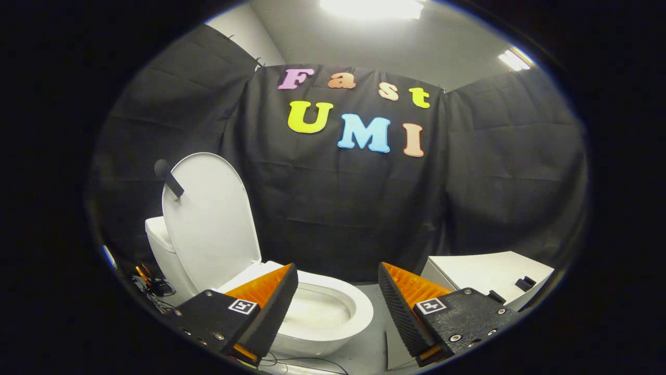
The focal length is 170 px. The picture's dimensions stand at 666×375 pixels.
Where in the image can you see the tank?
[158,245]

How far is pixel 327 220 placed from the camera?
1075 mm

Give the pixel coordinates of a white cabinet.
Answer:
(489,273)

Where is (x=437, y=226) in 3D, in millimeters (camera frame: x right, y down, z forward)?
(687, 255, 1031)

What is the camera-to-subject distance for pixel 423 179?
44.41 inches

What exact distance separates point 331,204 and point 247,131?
85.4cm

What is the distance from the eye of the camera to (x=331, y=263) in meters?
1.08

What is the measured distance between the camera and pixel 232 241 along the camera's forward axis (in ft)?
1.61

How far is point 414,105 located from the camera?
116.4 cm

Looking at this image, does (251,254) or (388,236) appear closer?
(251,254)

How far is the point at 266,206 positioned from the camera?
1040 millimetres

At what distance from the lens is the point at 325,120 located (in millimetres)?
1110

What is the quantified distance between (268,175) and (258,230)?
0.42 metres

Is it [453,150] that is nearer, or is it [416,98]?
[453,150]

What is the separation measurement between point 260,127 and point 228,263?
103.7 cm

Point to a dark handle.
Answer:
[167, 176]

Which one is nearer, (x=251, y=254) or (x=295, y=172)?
(x=251, y=254)

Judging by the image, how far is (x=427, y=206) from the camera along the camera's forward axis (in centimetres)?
109.7

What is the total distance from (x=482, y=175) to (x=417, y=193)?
50.1 centimetres

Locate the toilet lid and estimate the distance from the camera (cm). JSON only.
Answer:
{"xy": [210, 219], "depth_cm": 40.1}

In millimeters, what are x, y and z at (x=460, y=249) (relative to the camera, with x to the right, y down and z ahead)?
(728, 377, 783)
